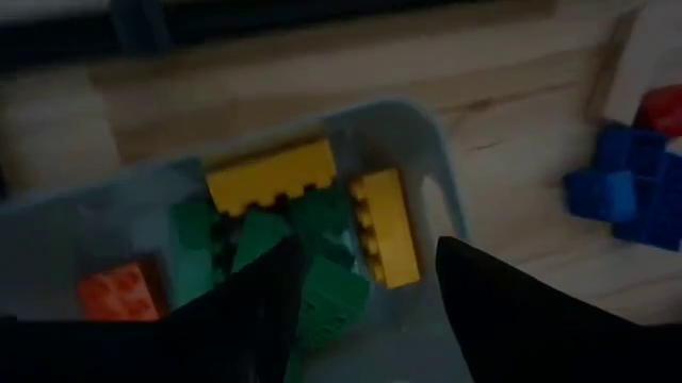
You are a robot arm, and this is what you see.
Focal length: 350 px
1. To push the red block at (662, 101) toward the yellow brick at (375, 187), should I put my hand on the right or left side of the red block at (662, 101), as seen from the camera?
Right.
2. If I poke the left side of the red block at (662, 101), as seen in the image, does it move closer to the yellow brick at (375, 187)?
No.
